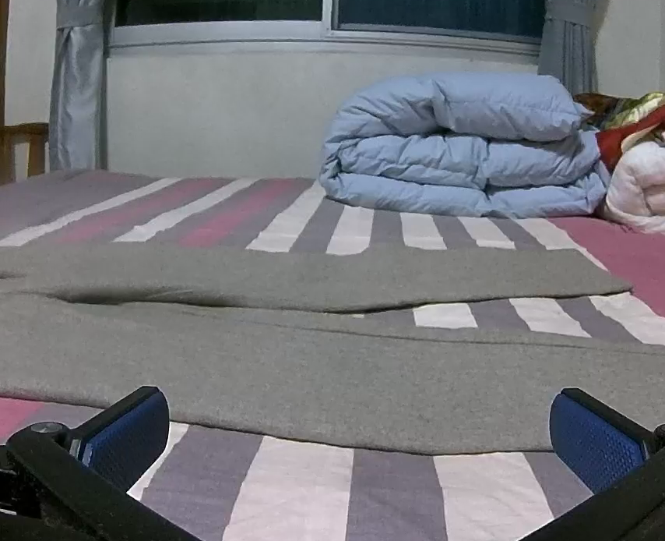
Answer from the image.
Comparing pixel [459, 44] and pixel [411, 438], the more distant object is pixel [459, 44].
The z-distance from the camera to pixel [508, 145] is 103.3 cm.
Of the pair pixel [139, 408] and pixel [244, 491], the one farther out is pixel [244, 491].
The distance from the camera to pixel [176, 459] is 30.7 cm.
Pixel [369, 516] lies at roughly 27.0 cm from the camera.
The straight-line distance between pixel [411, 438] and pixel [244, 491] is 11.1 cm.
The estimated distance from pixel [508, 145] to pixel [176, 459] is 90.3 cm.
